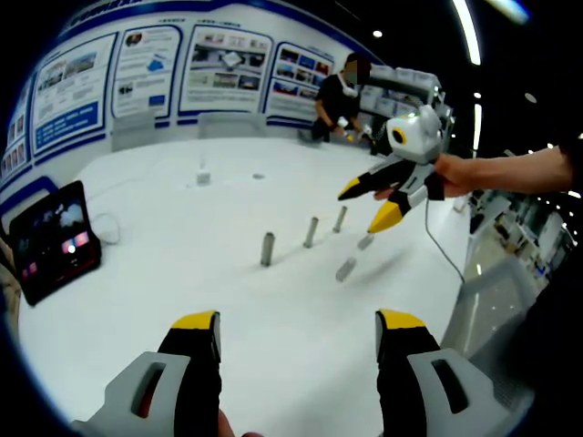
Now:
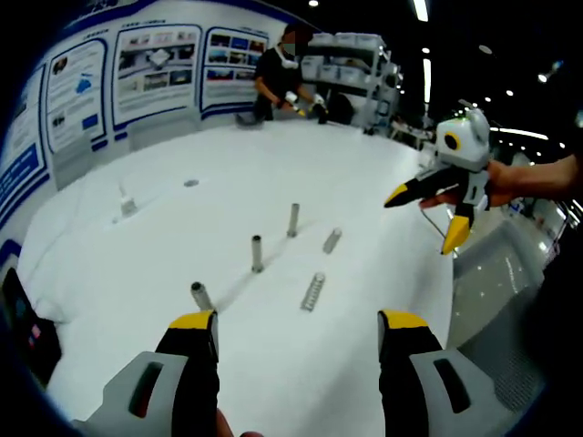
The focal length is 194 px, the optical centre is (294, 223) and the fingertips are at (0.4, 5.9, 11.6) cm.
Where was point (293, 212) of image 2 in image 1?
[341, 213]
